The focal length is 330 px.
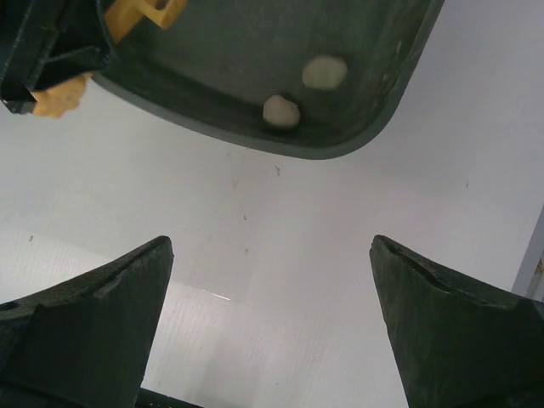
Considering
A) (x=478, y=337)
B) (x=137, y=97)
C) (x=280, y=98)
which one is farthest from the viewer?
(x=280, y=98)

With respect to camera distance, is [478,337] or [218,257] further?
[218,257]

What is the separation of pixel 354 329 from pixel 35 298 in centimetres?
28.5

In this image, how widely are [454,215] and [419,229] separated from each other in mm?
36

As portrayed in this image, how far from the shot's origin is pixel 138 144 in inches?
11.81

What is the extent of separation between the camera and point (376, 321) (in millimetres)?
313

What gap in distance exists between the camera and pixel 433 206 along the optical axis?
309mm

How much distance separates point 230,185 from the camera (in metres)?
0.30

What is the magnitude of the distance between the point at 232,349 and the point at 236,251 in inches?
3.70

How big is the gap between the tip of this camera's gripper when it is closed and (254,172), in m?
0.16

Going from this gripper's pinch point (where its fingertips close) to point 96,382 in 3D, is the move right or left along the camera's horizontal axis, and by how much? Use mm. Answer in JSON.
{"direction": "left", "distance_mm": 44}

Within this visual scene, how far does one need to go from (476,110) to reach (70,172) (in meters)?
0.38

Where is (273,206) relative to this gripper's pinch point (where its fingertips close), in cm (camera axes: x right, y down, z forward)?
(0.1, -1.5, 15.6)

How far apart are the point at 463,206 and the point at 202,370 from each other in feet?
0.95

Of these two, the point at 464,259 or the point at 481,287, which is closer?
the point at 481,287

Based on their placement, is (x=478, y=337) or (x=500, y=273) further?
(x=500, y=273)

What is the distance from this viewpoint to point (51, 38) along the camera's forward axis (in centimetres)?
15.4

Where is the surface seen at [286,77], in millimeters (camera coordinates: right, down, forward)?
(10, -114, 298)

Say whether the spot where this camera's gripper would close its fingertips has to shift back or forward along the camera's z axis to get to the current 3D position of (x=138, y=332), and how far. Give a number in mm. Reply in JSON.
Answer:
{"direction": "back", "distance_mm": 39}

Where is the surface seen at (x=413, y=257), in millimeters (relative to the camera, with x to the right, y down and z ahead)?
(47, 18, 112)

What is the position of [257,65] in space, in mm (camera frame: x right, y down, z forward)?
(-16, -125, 297)

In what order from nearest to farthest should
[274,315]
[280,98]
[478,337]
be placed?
1. [478,337]
2. [280,98]
3. [274,315]

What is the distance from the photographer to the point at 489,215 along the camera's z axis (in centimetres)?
31.0

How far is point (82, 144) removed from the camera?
0.30 m

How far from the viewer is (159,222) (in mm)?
304

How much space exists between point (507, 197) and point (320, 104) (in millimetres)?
197

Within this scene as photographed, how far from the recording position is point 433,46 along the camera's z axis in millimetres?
302
